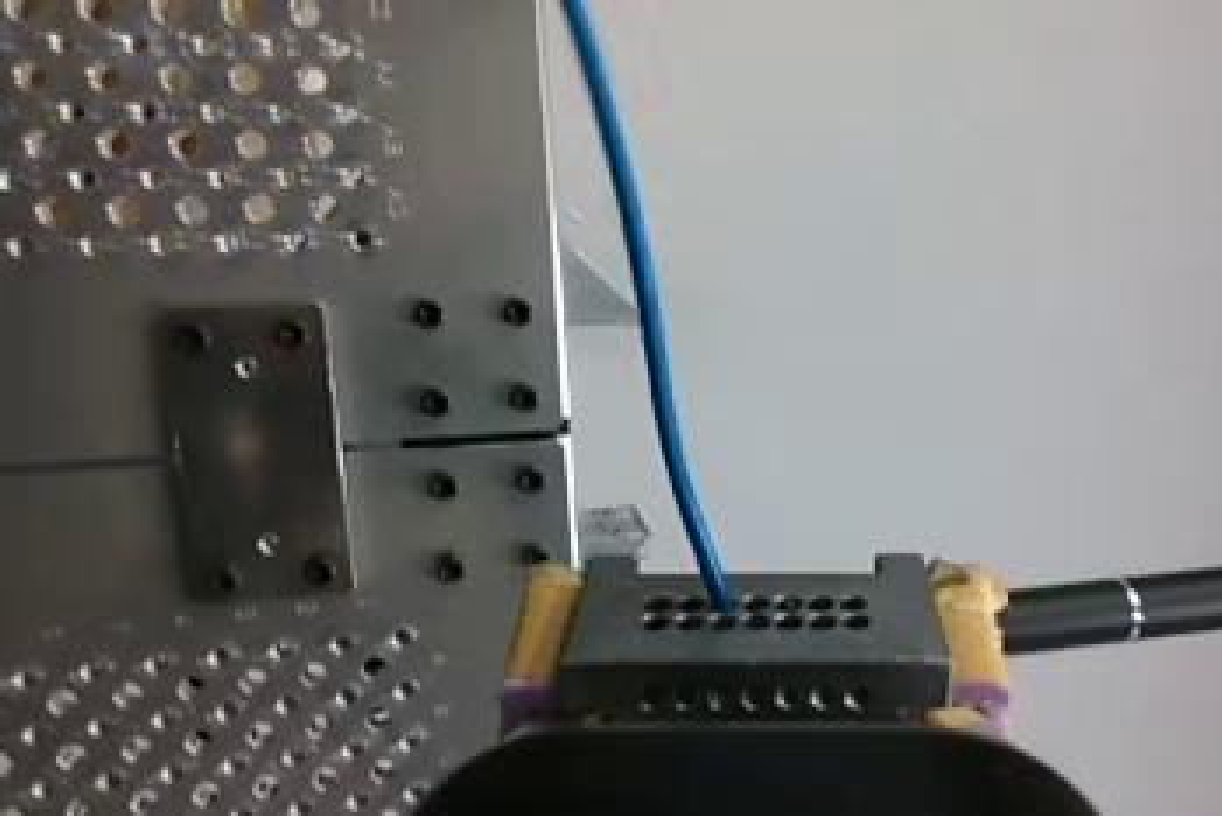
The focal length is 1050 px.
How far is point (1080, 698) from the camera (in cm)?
123.7
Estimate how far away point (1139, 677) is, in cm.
125.1
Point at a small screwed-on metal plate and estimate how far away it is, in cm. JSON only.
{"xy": [243, 358], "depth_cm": 34.5}
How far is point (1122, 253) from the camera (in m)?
1.14
